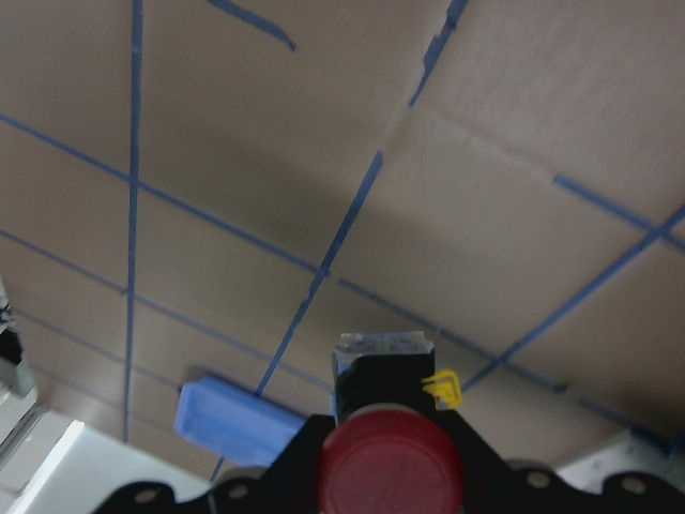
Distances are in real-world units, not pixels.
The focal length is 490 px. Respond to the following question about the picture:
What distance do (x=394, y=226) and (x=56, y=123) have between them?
0.38 metres

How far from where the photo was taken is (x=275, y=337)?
712 mm

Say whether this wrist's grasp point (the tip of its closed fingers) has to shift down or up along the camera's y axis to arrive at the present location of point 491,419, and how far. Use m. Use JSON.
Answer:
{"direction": "down", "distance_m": 0.173}

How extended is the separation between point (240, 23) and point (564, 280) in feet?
1.23

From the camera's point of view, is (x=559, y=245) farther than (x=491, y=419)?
No

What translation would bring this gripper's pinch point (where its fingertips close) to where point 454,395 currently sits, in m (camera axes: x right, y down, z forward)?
(0.029, -0.006, 0.028)

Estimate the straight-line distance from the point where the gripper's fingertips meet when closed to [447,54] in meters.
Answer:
0.30

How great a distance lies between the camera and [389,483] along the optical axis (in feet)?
0.40

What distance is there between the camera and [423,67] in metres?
0.38

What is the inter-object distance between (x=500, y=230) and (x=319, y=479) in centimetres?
38.1

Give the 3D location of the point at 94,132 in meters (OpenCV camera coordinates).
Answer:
(-0.272, -0.130, 0.529)

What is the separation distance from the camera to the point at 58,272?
2.486 feet

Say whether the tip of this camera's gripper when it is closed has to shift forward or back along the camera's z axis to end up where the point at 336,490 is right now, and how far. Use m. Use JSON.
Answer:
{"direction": "back", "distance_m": 0.037}

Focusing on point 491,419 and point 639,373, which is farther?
point 491,419

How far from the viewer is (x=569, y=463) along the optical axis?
27.47 inches

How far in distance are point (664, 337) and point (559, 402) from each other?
0.17m

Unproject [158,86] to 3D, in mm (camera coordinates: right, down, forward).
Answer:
(-178, -157, 463)

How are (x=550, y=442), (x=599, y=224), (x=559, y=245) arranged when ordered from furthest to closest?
(x=550, y=442), (x=559, y=245), (x=599, y=224)

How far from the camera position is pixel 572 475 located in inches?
28.02

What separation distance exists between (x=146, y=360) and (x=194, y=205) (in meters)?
0.45

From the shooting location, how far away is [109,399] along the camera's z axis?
108.1 centimetres

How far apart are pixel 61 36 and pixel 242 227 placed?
0.821 feet

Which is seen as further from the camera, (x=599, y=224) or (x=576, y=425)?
(x=576, y=425)

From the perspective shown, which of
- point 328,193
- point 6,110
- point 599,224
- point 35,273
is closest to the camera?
point 599,224

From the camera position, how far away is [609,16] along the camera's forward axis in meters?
0.32

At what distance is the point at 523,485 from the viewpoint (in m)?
0.11

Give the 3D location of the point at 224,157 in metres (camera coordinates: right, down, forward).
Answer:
(-0.126, -0.097, 0.502)
